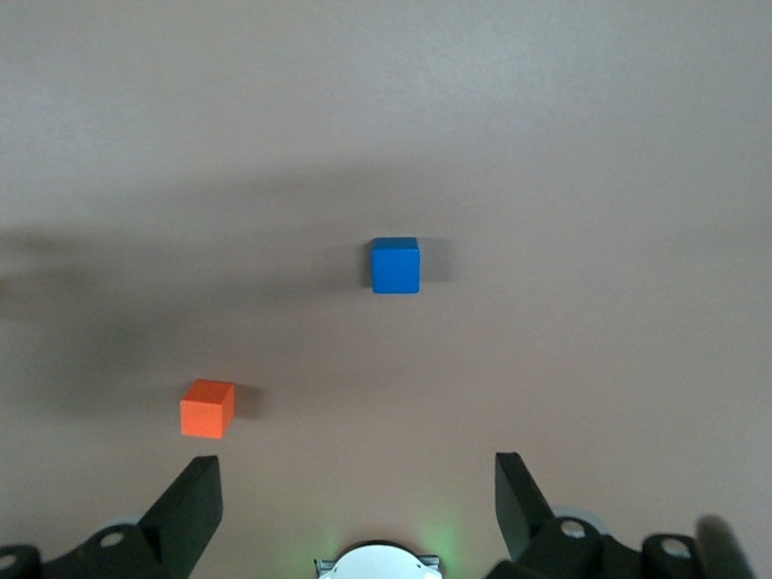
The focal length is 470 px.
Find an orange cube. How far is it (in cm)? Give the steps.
Position in the image: (208, 407)
Endpoints: (204, 437), (209, 381)
Span in the image = √((209 - 204)² + (437 - 381)²) = 56 px
Physical span ≈ 6.8 cm
Depth = focal length · physical span / span in the image = 470 · 6.8 / 56 = 57.1 cm
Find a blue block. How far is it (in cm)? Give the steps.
Position in the image: (395, 253)
Endpoints: (395, 238), (395, 292)
Span in the image = 292 - 238 = 54 px
Physical span ≈ 6.0 cm
Depth = focal length · physical span / span in the image = 470 · 6.0 / 54 = 52.2 cm
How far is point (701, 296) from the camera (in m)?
0.547
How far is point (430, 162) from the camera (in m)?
0.499
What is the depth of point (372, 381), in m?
0.594
